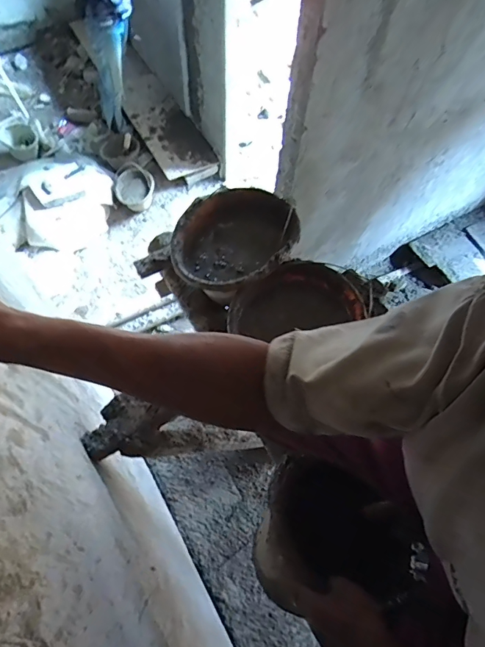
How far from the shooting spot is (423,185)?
213.6cm

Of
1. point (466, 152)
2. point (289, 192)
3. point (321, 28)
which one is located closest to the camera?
point (321, 28)

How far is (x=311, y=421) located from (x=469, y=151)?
2.156 m

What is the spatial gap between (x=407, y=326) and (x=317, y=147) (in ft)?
4.461

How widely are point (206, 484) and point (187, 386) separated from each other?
194.2cm

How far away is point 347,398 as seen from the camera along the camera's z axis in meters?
0.308

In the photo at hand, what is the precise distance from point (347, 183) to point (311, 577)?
1.588 metres

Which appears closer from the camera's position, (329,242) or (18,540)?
(18,540)

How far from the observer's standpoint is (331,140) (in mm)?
1536

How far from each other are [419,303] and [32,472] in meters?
0.511

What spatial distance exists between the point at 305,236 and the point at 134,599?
1.672 metres

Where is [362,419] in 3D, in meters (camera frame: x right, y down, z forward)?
(0.090, 0.072, 0.319)

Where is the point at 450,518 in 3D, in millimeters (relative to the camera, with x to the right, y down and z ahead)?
(176, 165, 359)

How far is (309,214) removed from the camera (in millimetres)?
1905

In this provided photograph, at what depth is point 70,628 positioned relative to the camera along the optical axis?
44.2 centimetres

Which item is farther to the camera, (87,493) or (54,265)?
(54,265)

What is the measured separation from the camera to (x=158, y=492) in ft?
6.801

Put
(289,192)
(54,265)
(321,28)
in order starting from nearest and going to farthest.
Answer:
1. (321,28)
2. (289,192)
3. (54,265)

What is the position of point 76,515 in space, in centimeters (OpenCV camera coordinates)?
(-25.1, 29.0, 64.2)

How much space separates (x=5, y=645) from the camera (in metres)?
0.323

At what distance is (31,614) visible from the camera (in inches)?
15.00

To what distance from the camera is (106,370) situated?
1.128 feet

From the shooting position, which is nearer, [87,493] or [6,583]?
[6,583]
